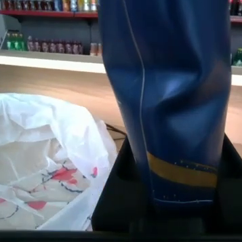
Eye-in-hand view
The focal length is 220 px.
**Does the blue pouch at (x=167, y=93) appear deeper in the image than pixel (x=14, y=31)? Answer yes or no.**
No

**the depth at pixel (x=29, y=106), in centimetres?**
42.9 centimetres

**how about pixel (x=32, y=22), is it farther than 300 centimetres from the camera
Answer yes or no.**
No

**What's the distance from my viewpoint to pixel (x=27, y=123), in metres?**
0.439 metres

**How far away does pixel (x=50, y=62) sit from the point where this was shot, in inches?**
18.6 inches

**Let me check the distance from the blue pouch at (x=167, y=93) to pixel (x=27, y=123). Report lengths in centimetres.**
42.8 centimetres

